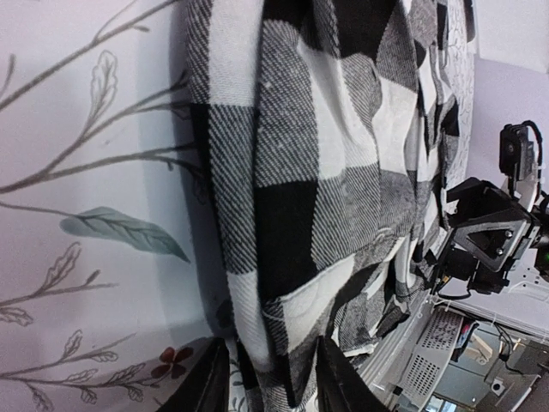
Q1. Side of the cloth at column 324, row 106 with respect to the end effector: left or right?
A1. Right.

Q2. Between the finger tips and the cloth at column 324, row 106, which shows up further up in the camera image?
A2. The cloth at column 324, row 106.

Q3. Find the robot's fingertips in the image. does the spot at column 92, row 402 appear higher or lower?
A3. Lower.

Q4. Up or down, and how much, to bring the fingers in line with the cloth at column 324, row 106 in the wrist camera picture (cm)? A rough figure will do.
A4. Up by 8 centimeters.

